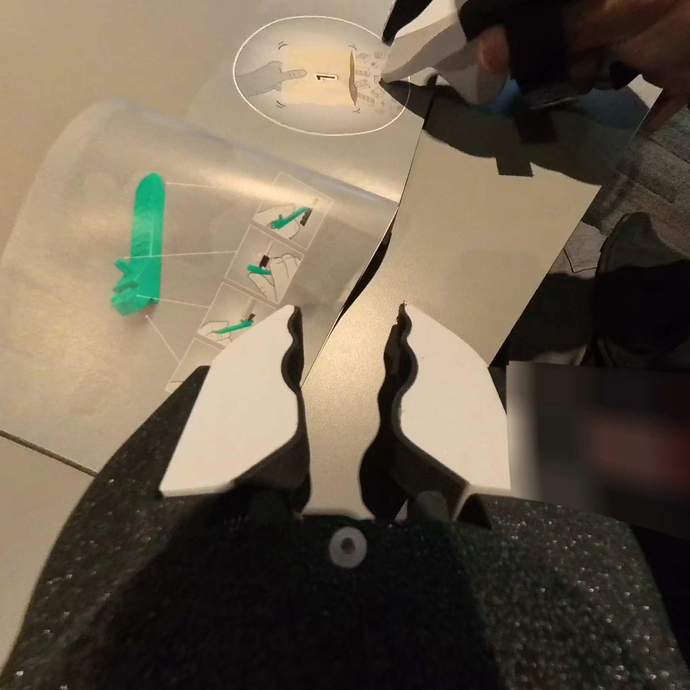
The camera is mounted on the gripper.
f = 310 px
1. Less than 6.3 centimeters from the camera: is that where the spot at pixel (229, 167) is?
nope
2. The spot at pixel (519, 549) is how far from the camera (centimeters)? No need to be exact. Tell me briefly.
Looks like 5 centimeters.
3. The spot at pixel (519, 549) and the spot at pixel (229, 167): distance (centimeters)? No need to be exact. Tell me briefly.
Best guess: 15 centimeters.
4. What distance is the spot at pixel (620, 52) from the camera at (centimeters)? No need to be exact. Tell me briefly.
15 centimeters, roughly.
